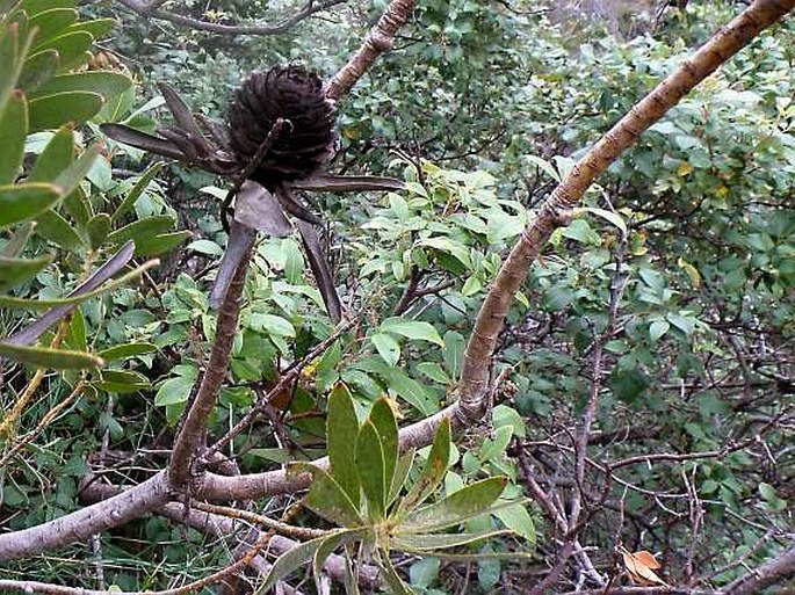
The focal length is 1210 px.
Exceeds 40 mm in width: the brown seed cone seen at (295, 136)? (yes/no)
yes
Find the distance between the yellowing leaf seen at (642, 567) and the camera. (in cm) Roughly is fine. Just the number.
94
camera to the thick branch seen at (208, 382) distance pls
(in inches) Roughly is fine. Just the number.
27
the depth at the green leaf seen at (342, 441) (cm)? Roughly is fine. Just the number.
59
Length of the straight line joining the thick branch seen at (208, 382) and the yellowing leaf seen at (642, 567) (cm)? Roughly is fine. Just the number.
43
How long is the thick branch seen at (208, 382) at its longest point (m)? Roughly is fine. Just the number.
0.14
